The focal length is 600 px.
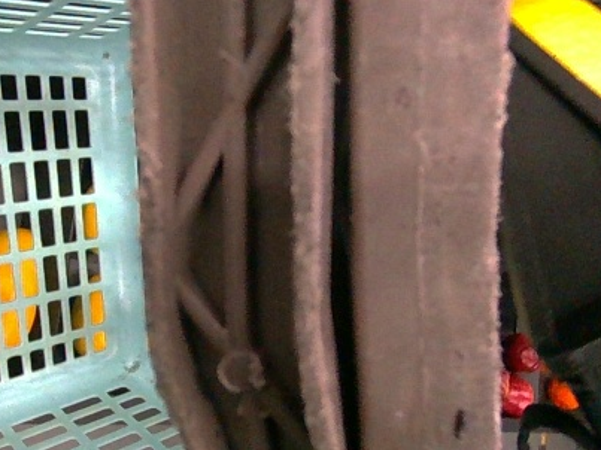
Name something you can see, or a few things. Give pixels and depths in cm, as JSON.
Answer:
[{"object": "handle", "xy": [118, 209], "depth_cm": 35.3}]

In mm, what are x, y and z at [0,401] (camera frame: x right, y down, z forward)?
(-172, 102, 319)

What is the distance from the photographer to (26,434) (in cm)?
30.9

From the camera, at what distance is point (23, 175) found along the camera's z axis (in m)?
0.328

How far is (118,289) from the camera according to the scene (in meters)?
0.359

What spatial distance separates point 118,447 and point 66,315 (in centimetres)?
8.9

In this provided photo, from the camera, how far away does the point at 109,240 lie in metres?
0.353

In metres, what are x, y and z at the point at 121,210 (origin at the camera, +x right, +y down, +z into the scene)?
(-0.109, -0.009, 0.353)

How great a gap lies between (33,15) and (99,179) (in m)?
0.105

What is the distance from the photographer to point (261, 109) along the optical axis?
8.1 centimetres

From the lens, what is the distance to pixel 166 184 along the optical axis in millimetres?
79

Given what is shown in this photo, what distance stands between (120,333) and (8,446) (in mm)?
95

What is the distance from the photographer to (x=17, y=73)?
0.995 ft

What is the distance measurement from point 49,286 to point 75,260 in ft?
0.073

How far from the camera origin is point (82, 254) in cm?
34.3
